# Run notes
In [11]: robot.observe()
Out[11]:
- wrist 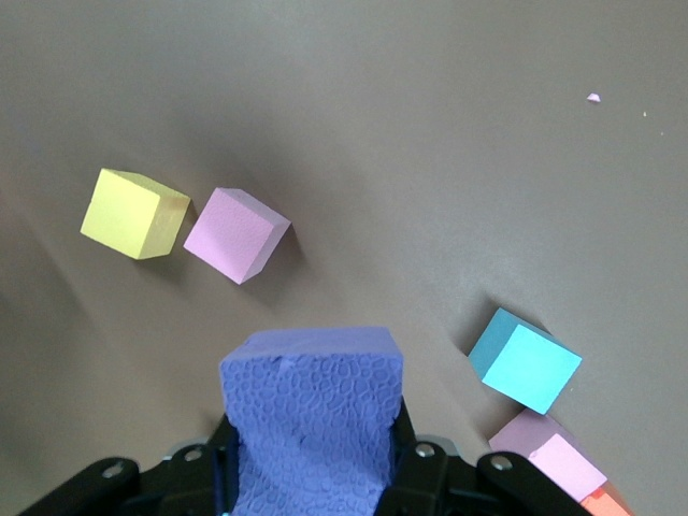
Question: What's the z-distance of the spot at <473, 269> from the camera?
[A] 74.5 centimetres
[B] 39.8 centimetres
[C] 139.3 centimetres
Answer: [B]

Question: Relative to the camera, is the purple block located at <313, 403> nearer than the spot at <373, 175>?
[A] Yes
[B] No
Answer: [A]

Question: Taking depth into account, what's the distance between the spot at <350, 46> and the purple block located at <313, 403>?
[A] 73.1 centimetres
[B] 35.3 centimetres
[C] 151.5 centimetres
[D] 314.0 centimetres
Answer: [B]

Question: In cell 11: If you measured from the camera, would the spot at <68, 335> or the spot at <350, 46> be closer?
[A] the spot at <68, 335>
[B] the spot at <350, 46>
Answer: [B]

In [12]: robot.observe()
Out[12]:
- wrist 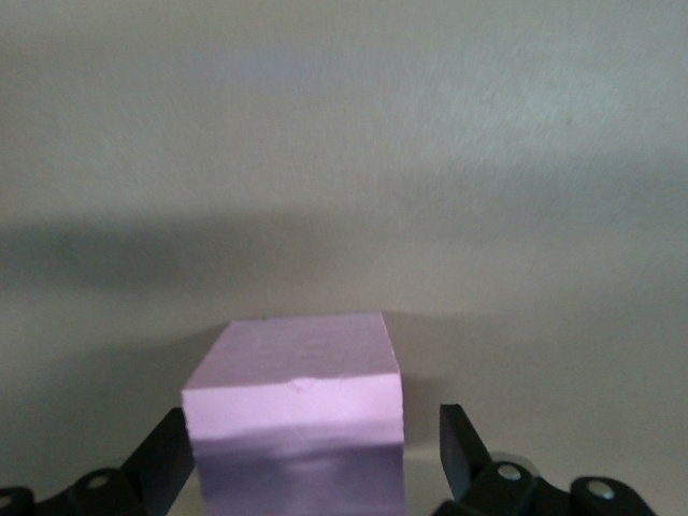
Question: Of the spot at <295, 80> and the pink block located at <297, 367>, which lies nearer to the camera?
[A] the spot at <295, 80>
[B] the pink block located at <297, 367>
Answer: [B]

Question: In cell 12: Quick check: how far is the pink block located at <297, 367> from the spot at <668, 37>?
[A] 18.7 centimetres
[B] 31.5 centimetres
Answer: [A]

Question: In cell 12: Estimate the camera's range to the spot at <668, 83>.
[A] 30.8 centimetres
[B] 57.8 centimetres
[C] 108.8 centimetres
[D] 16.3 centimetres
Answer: [D]

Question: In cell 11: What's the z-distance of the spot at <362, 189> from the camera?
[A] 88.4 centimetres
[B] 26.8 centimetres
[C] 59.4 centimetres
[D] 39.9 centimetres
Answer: [D]

